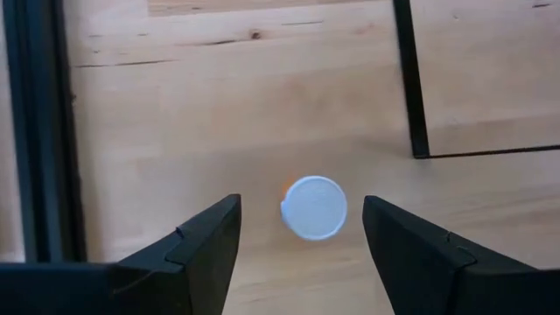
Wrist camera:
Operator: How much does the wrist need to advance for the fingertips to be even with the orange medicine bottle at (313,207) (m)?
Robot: Approx. 0.006 metres.
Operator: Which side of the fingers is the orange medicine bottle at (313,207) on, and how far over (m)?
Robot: Right 0.003 metres.
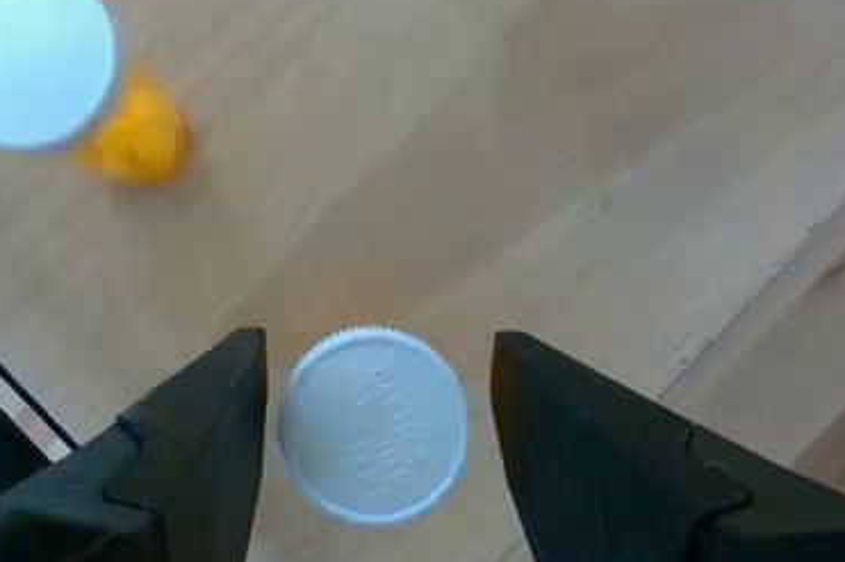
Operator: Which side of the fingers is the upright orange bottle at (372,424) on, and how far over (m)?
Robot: Left 0.004 metres.
